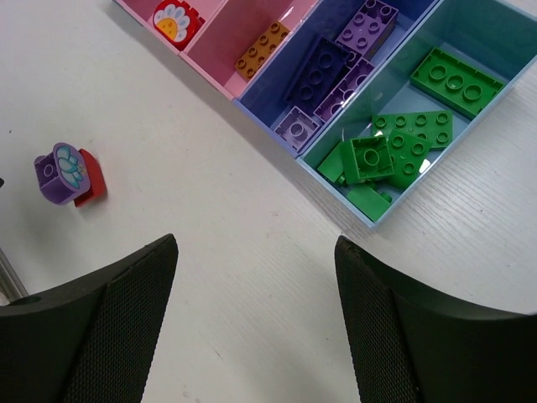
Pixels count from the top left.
Would denying that the green brick at (459, 86) is to the right of the red lego at (176, 20) be a mistake? yes
Would turning the camera right reduce the error in centring the red lego at (176, 20)? no
